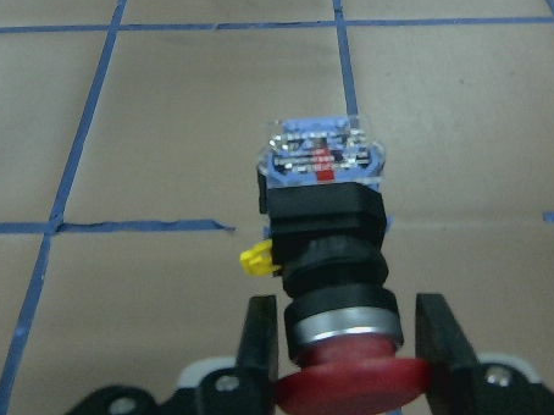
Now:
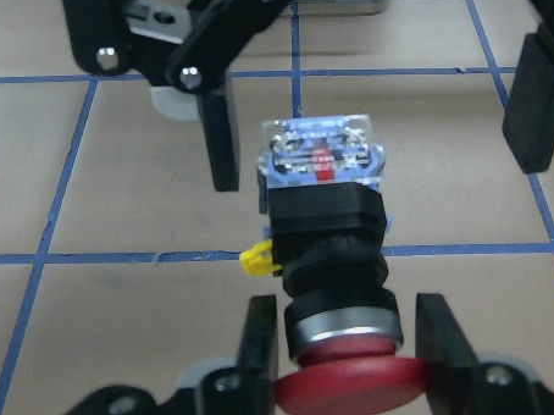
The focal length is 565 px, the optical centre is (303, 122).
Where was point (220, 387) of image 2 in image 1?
on the gripper
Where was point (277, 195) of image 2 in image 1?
moved
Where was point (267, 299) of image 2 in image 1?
on the gripper
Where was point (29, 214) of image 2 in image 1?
[103, 4]
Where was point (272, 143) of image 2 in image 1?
moved
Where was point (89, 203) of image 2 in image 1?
out of view
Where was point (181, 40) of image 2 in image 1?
moved
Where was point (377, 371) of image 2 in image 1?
moved
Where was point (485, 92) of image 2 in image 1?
out of view
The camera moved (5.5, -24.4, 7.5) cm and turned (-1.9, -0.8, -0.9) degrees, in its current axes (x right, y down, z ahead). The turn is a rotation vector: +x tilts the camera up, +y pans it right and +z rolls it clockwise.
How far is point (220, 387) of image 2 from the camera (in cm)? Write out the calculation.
In image 1: it moves with the camera, so can't triangulate
Estimated depth ~ 10.9 cm
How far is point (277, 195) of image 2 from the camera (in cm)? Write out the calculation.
In image 1: it moved, so can't triangulate
Estimated depth ~ 16.3 cm
